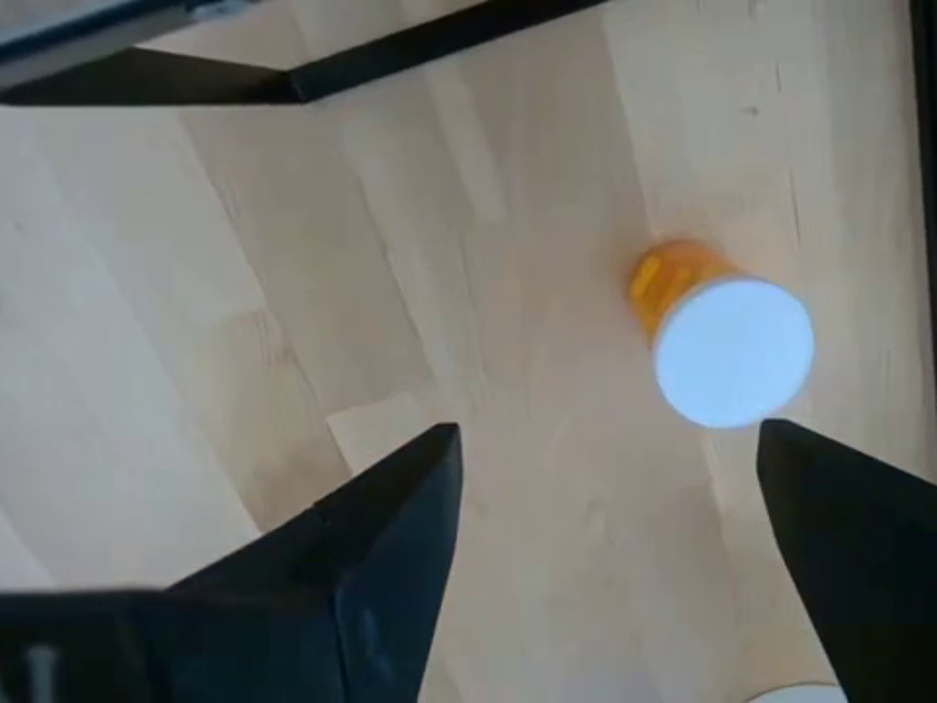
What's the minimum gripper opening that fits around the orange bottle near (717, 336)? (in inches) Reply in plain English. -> I'd estimate 1.6 inches.
